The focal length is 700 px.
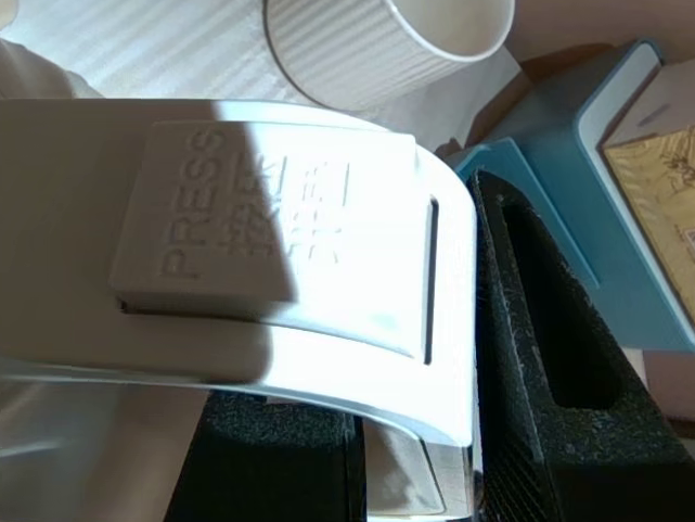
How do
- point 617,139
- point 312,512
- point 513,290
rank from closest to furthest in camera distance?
point 312,512 → point 513,290 → point 617,139

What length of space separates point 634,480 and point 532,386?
1.4 cm

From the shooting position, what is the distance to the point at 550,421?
3.07 inches

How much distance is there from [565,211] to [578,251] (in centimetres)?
2.7

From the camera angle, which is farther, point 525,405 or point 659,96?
point 659,96

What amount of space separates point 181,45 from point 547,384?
0.878 ft

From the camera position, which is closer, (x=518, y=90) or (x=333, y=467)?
(x=333, y=467)

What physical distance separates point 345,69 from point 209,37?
6.3 cm

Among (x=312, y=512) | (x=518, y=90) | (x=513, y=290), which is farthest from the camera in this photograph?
(x=518, y=90)

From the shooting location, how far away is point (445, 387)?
79 millimetres

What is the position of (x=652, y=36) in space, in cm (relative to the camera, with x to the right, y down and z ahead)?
(17.9, -13.2, 40.1)

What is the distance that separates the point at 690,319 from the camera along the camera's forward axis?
0.405 metres

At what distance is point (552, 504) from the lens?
71 mm

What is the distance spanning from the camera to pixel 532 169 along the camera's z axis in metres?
0.393

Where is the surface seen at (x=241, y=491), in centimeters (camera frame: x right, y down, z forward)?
(-1.1, 2.3, 7.3)

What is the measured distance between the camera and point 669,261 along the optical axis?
38.3 cm

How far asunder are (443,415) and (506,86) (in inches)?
16.52

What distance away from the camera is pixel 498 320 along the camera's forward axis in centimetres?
9.0

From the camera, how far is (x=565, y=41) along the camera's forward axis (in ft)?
1.435

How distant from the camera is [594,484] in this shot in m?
0.072

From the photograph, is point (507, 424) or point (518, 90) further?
point (518, 90)

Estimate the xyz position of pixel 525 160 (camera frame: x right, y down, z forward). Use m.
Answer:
(0.100, -0.057, 0.393)

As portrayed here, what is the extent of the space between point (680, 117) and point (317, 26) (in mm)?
184
